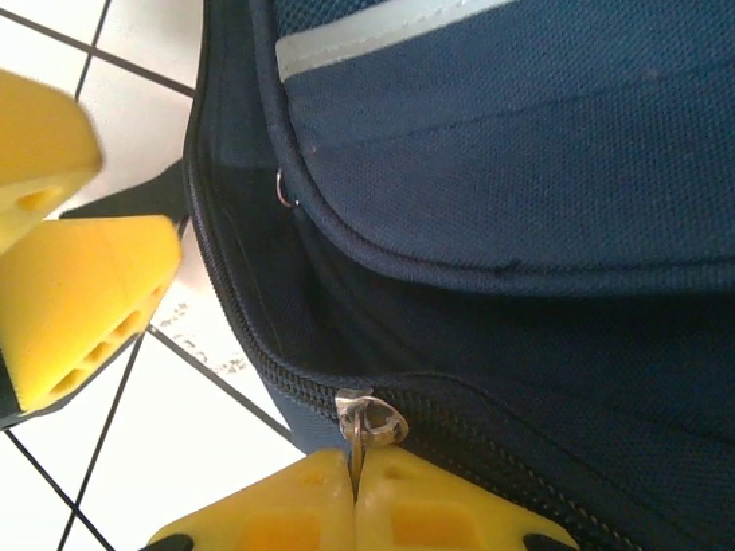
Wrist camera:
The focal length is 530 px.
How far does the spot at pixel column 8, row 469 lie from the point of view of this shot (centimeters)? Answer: ~27.0 centimeters
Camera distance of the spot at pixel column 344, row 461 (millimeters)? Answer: ~84 millimeters
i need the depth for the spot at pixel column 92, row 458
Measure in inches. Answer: ~9.5 inches
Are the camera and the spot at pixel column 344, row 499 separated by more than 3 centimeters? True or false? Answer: True
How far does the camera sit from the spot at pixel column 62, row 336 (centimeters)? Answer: ~14.3 centimeters
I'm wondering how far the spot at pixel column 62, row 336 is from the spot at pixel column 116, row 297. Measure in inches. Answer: ~0.7 inches
